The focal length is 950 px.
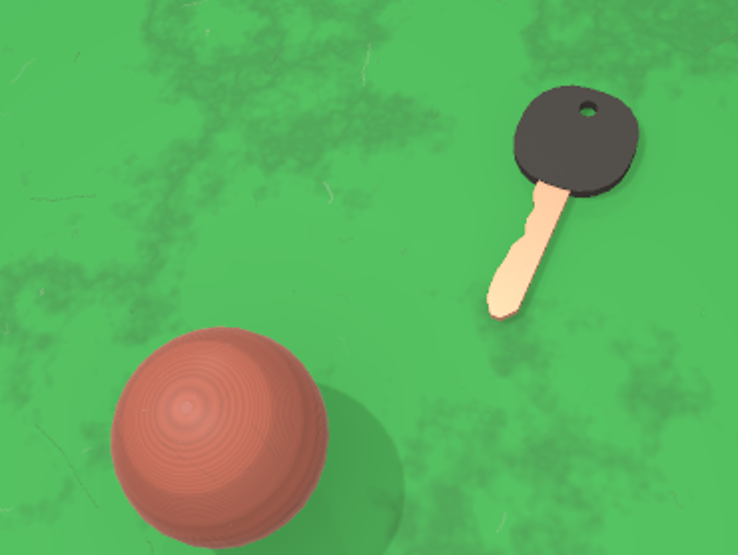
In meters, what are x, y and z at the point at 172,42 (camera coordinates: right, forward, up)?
(-0.050, 0.240, 0.060)

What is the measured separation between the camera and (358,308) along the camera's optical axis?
0.20m

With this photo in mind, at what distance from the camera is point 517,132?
0.21 metres

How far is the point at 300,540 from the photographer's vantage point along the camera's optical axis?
0.616 ft

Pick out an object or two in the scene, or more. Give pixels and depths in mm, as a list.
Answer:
- key [561, 172]: 205 mm
- ball [220, 438]: 158 mm

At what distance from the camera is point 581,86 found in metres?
0.21

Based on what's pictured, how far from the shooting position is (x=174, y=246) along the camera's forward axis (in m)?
0.22

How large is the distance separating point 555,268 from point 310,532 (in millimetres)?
73

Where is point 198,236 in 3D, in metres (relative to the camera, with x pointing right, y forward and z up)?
(-0.039, 0.217, 0.009)

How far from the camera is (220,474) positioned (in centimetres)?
15.8

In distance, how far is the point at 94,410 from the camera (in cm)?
20.5

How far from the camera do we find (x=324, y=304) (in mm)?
206
